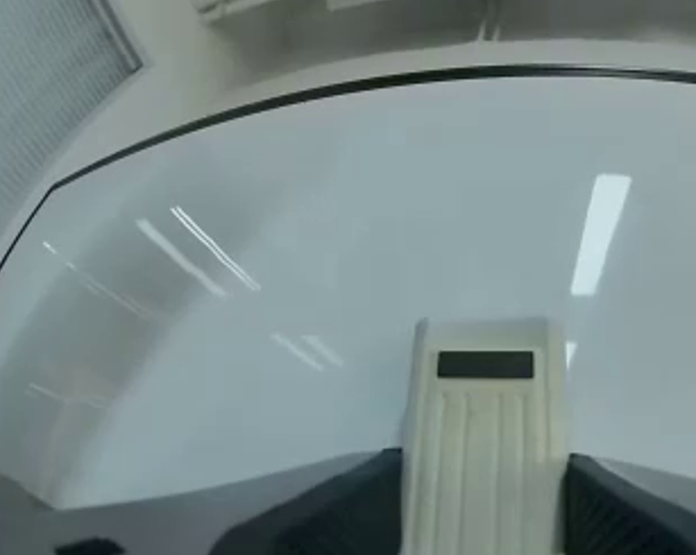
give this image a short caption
gripper over a shiny pale surface
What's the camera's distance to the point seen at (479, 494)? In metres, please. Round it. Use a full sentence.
The distance between the camera and the point seen at (479, 494) comes out to 0.09 meters.
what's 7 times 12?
84
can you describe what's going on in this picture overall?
a glossy, pale grey-white surface with a thin dark edge fills most of the view, and bright streaks of light reflect off it. a cream-coloured ridged part with a dark rectangle on it sticks up from the bottom, with black parts on either side, probably the gripper. nothing seems to be held or resting on the surface.
